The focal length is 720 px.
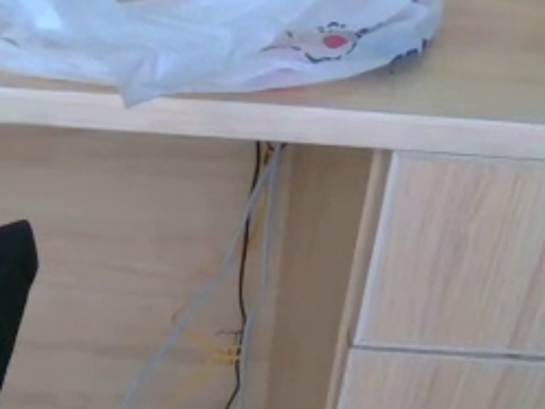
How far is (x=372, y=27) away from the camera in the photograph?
37.5cm

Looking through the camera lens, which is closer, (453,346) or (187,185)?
(453,346)

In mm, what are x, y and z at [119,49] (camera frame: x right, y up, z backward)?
(-57, 57, -273)

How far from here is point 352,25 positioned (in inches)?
14.26

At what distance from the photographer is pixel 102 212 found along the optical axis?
0.892m

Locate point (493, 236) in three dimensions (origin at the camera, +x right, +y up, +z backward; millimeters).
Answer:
(121, -18, -397)

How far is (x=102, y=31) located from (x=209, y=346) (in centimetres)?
77.6

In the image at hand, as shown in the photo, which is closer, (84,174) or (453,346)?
(453,346)

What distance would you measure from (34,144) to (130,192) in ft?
0.408

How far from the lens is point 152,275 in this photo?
3.095 ft

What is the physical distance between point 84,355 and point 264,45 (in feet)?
2.734

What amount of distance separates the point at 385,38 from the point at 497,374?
222 mm

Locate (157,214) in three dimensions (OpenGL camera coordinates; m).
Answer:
(-0.144, -0.014, -0.892)

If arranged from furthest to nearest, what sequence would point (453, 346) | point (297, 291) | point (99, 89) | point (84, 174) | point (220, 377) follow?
point (220, 377) > point (84, 174) > point (297, 291) > point (453, 346) > point (99, 89)

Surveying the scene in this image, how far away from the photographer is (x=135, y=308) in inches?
38.41

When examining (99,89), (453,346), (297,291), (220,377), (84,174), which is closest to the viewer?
(99,89)

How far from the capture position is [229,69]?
1.122ft

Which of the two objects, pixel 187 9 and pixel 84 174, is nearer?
pixel 187 9

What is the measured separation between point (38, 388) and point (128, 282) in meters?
0.271

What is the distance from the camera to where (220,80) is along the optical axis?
0.344 metres

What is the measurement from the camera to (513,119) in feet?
1.185

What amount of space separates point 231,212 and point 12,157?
268mm

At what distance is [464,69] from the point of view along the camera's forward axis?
1.342 ft
